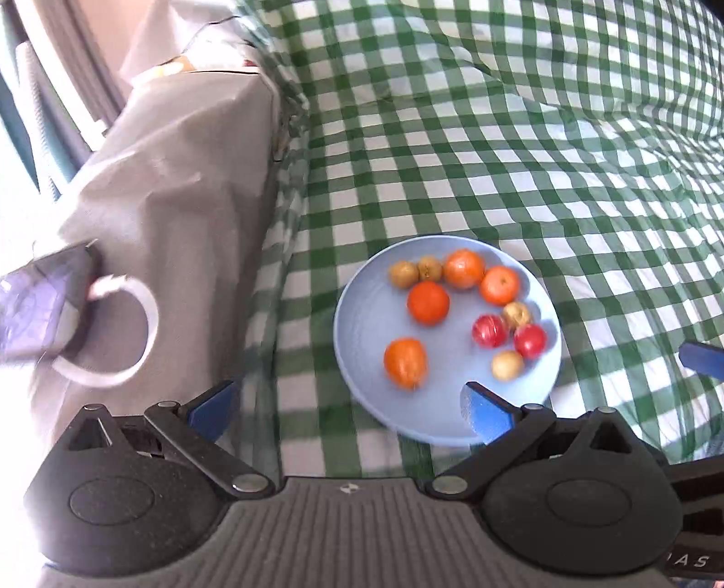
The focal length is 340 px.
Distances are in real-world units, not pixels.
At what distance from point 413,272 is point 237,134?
22.9 cm

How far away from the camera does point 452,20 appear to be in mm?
401

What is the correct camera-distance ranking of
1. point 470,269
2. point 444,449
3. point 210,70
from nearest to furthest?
point 444,449 < point 470,269 < point 210,70

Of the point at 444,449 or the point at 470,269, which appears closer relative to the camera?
the point at 444,449

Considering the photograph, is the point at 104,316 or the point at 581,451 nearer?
the point at 581,451

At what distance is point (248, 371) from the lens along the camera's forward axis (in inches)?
10.05

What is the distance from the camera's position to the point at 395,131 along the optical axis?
1.518 feet

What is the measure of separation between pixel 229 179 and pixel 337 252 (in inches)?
5.24

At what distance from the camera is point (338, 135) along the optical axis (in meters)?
0.470

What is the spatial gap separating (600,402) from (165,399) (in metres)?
0.334

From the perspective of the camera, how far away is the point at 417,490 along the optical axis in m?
0.059

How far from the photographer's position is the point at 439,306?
0.278 meters

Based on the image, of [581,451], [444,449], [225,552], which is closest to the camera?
[225,552]

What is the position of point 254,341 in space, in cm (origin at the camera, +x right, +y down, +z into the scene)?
(-9.0, 4.0, 27.2)

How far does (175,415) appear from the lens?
8.0cm

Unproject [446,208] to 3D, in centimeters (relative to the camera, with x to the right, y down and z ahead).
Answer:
(9.8, -9.9, 37.8)

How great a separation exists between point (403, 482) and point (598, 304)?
0.328 m

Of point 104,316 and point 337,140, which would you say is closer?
point 104,316

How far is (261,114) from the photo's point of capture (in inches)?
13.76

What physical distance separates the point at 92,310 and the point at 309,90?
47.6 cm

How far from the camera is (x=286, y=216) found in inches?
13.95

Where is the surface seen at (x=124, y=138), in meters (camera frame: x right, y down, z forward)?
(-0.233, -0.157, 0.249)

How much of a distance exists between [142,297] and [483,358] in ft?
0.824
